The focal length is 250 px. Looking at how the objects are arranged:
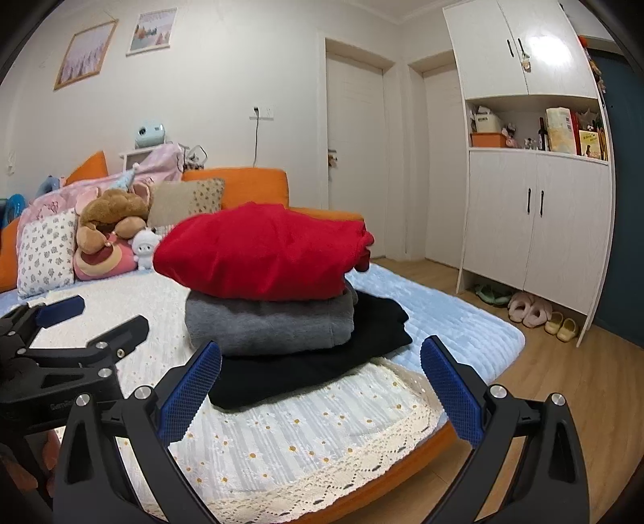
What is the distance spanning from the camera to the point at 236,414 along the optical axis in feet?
0.739

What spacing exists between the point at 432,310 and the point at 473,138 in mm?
1433

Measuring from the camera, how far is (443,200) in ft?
6.889

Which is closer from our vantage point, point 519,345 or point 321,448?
point 321,448

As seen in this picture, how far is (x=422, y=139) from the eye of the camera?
2.030 m

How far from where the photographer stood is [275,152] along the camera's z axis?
1497 mm

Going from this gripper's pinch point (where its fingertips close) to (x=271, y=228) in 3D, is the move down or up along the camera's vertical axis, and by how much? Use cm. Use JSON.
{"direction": "up", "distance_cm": 8.2}

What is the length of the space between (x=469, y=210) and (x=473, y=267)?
0.382 metres

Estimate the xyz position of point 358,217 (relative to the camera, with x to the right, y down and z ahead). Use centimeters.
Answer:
(15.3, -19.3, 97.3)

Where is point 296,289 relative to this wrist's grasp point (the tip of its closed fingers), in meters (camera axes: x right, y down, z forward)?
(-0.028, -0.011, 0.139)

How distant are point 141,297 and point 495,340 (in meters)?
0.775

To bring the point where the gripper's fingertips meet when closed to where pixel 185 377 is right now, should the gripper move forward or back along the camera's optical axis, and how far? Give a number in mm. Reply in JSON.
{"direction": "back", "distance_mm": 57}

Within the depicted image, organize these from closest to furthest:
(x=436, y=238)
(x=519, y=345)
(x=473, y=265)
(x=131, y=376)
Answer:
(x=131, y=376)
(x=519, y=345)
(x=473, y=265)
(x=436, y=238)

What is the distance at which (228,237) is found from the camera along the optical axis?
28.6 centimetres

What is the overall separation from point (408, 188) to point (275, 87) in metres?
1.464

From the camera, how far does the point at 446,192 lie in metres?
2.044

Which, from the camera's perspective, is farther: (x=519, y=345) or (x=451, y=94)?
(x=451, y=94)

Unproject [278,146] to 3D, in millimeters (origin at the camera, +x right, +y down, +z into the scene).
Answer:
(-278, -790, 1496)

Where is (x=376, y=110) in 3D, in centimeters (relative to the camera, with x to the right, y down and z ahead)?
(53.9, -148.6, 199.1)

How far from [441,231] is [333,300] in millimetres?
2277

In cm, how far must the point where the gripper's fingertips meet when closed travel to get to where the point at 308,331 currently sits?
14.8

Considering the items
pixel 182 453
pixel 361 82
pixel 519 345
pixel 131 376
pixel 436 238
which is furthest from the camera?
pixel 436 238

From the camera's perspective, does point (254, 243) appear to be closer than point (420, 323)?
Yes

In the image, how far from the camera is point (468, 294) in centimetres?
153.6

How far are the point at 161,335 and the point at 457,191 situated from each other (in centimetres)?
232.3

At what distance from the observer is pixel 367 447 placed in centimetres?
19.1

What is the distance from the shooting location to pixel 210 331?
271mm
